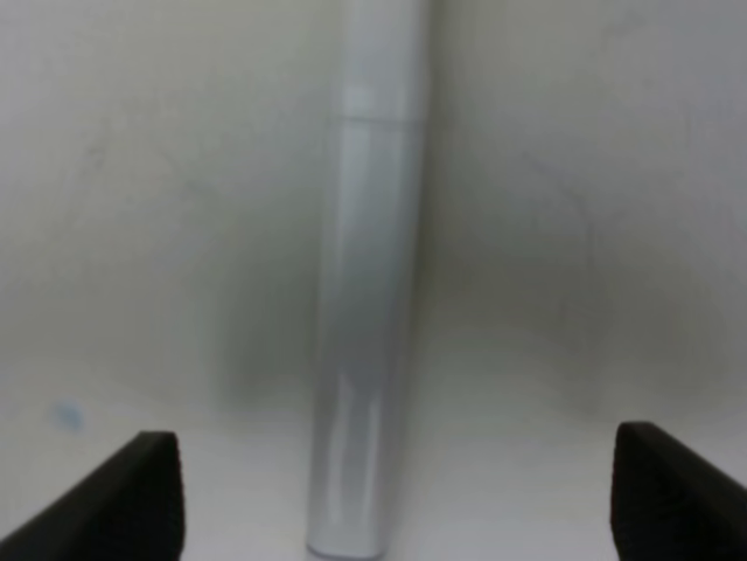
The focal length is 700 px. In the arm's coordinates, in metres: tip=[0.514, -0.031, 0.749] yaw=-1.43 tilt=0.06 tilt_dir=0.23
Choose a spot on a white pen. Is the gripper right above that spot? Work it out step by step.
White pen: at (367, 292)
Where the gripper would land: (396, 403)
Offset right in the picture ≈ -0.006 m
Offset up in the picture ≈ 0.023 m
Picture right, in the arm's axes = (cos(yaw), sin(yaw)) = (cos(-1.43), sin(-1.43)) = (0.140, -0.990)
Picture up, in the arm's axes = (-sin(yaw), cos(yaw)) = (0.990, 0.140)
Move = offset right × picture right + offset up × picture up = -0.006 × (0.140, -0.990) + 0.023 × (0.990, 0.140) = (0.022, 0.009) m
Target = tip + move = (0.514, -0.031) + (0.022, 0.009) = (0.536, -0.022) m
Distance to move = √(0.022² + 0.009²) = 0.024 m
Lined up (within 0.02 m)? 0.024 ≥ 0.02, so no
